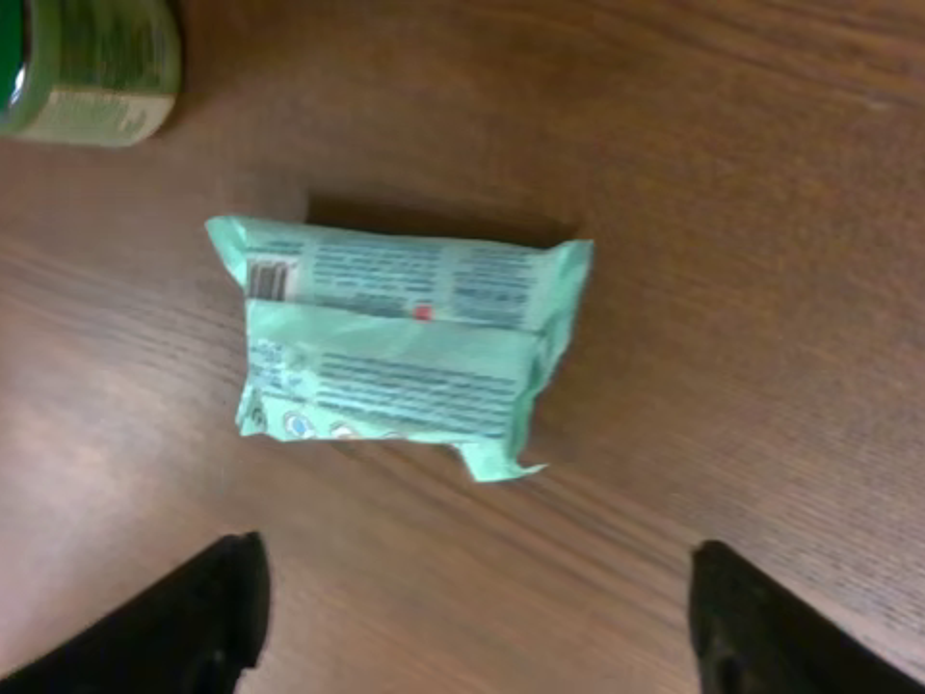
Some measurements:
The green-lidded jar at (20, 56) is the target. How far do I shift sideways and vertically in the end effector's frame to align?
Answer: Go 12.5 cm left and 7.2 cm up.
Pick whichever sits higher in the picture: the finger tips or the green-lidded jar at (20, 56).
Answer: The green-lidded jar at (20, 56) is higher in the picture.
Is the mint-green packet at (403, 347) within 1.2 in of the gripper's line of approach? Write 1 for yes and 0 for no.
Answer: 1
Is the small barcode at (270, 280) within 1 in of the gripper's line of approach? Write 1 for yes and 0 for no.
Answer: 0
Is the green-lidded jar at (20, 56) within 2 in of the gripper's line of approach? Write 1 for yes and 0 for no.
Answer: 0
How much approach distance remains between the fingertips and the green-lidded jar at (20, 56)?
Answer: 11.9 cm more.
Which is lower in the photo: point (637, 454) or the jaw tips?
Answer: The jaw tips are lower in the photo.
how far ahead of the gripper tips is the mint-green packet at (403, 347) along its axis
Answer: The mint-green packet at (403, 347) is 8.7 cm ahead.
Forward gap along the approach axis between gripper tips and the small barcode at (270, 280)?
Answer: Something like 10.7 cm.
